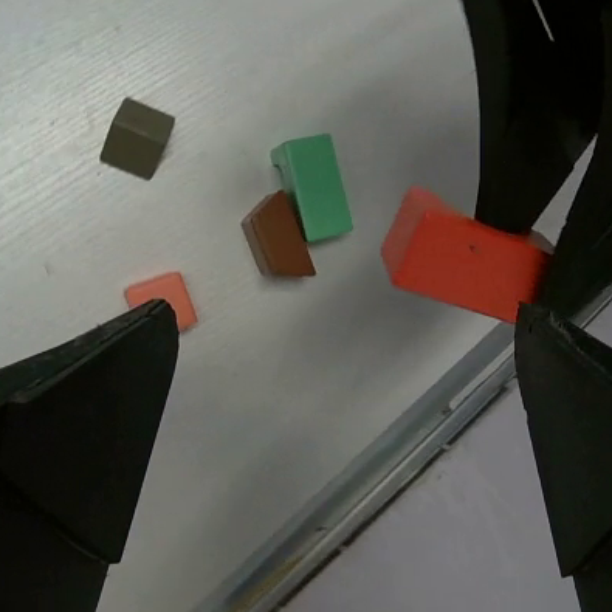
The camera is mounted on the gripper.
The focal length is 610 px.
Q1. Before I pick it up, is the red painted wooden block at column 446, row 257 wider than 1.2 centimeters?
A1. yep

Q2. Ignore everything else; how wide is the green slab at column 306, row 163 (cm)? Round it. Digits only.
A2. 3

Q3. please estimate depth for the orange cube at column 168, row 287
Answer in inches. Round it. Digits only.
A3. 13

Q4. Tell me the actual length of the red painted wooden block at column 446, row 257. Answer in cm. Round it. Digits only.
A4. 5

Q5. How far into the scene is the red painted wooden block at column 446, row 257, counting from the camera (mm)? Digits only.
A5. 207

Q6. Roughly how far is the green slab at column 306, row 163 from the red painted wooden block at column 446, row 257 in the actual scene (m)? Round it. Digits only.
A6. 0.16

